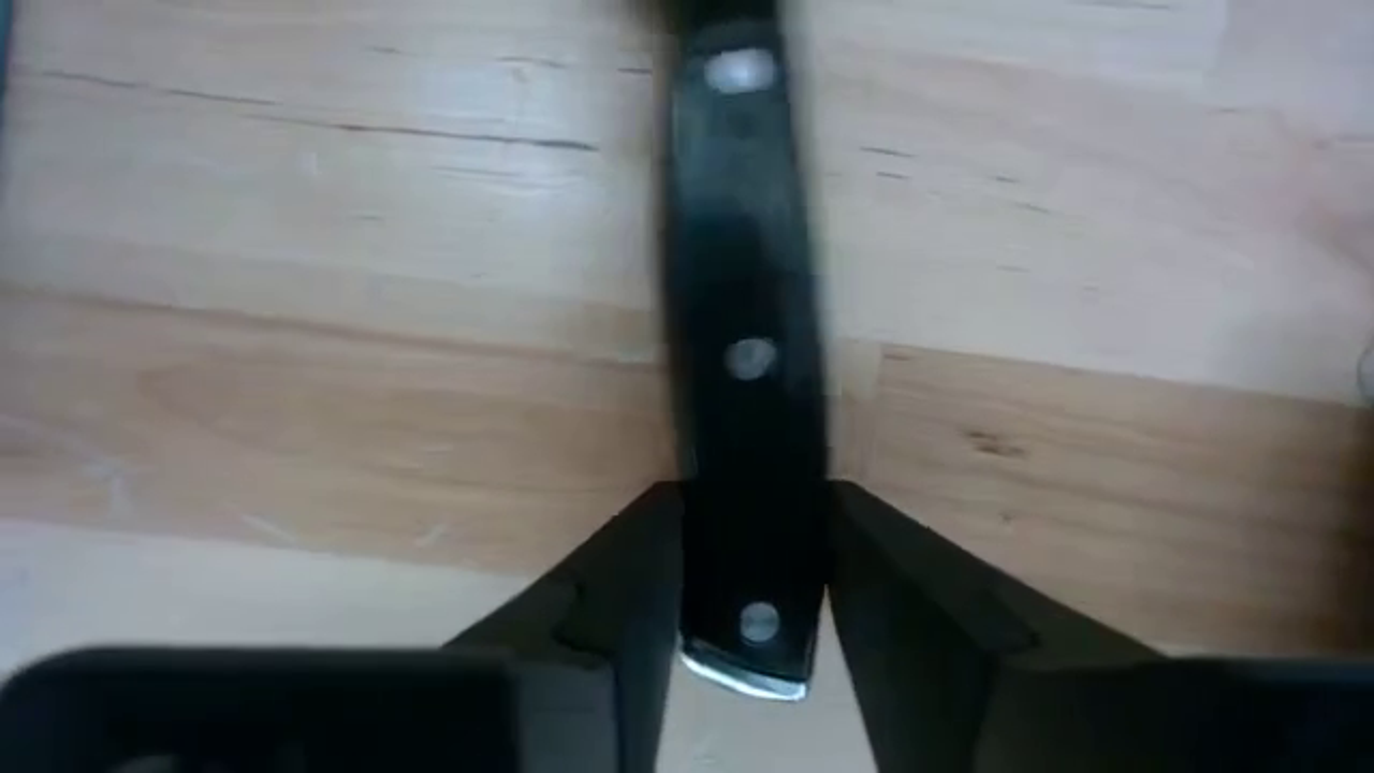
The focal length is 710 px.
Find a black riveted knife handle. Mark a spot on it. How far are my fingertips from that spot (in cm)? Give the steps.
Where the fingertips would meet: pixel (760, 510), depth ≈ 10.9 cm
Black riveted knife handle: pixel (737, 260), depth ≈ 9.4 cm
Ahead = object depth − fingertip depth = 9.4 − 10.9 = -1.5 cm
Right of the fingertips ≈ -0.4 cm
Down from the fingertips ≈ -3.6 cm
Straight-line distance = √(ahead² + right² + down²) = √((-1.5)² + (-0.4)² + (-3.6)²) = 3.9 cm
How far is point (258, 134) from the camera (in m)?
0.098
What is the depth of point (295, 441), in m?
0.103
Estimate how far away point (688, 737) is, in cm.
11.0
